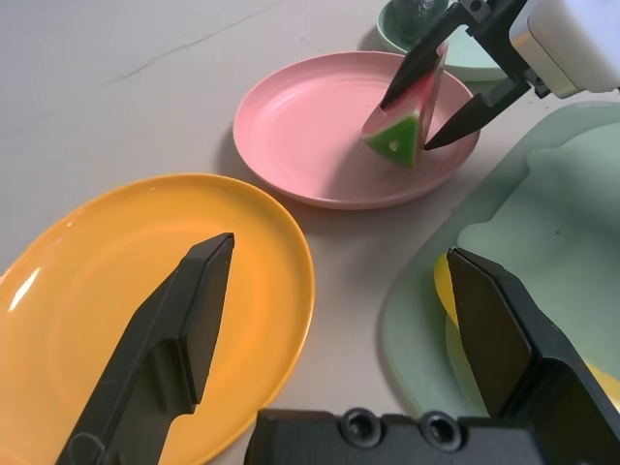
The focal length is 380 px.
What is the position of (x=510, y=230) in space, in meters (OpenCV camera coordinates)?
(0.131, -0.003, 0.249)

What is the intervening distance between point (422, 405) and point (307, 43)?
377 mm

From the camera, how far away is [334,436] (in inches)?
2.21

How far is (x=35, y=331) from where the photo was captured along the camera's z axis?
24.2 centimetres

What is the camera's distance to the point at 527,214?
0.832 feet

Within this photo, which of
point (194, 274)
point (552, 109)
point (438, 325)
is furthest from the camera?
point (552, 109)

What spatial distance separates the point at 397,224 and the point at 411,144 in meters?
0.056

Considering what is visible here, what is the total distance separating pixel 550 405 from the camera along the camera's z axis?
78 millimetres

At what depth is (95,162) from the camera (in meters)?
0.353

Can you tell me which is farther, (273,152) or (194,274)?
(273,152)

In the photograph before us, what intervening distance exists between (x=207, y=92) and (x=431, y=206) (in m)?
0.258

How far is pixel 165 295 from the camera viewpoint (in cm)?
9.0

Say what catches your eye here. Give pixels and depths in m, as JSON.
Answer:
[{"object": "smooth pink plate", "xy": [320, 127], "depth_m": 0.326}, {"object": "glossy yellow plate", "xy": [146, 281], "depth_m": 0.262}]

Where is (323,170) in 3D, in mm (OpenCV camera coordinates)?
(10, -49, 296)

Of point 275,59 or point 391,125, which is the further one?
point 275,59

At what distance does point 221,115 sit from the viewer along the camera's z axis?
363 mm

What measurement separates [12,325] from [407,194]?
27.0 cm

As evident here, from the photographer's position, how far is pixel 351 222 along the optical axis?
0.271 metres
